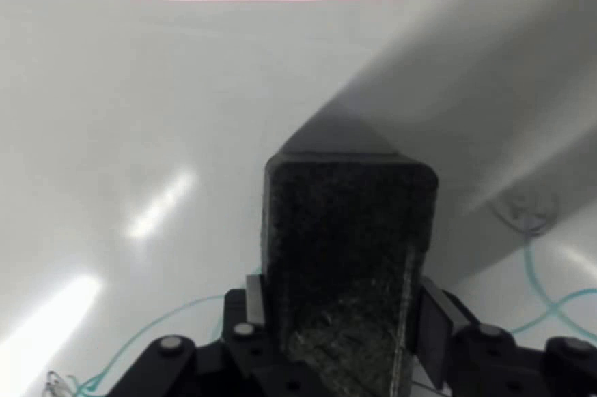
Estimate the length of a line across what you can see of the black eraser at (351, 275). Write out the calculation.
True size ≈ 4.8 cm
Edges: (262, 263), (417, 284)
Size in the image = √((417 - 262)² + (284 - 263)²) = 156 px
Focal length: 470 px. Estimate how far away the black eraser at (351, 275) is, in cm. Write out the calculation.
Depth = focal length · true size / size in the image = 470 · 4.8 / 156 = 14.5 cm
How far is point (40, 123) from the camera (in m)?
0.168
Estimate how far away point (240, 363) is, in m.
0.112
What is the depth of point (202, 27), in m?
0.150
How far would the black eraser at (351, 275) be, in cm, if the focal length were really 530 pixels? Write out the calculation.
Depth = focal length · true size / size in the image = 530 · 4.8 / 156 = 16.3 cm
